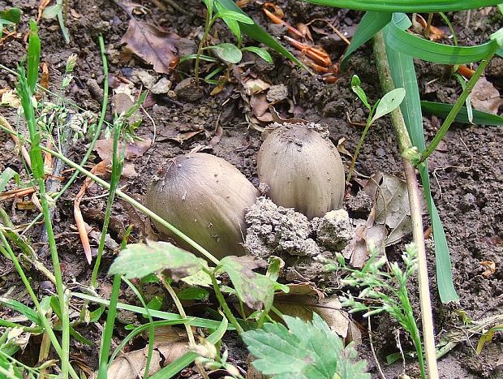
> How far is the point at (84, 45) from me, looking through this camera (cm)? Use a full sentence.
Relative to the camera, the point at (84, 45) sits at a depth of 40.9 centimetres.
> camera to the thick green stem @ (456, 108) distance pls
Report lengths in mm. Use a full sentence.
The estimated depth of the thick green stem @ (456, 108) from the camera is 325 millimetres.
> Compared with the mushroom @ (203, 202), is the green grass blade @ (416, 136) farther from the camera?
yes
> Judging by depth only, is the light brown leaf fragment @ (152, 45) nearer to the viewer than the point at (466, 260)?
no
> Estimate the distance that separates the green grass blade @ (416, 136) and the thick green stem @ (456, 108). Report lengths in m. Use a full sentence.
The distance of the green grass blade @ (416, 136) from the thick green stem @ (456, 108) is about 0.042 metres.
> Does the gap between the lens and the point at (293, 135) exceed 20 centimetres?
yes
